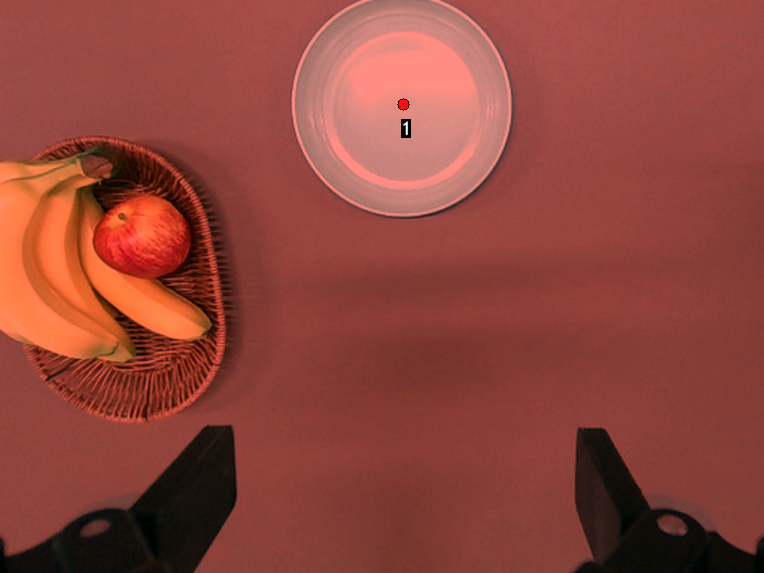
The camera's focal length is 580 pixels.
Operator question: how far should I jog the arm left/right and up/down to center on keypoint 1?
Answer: 2.9 centimetres to the left, 13.8 centimetres up
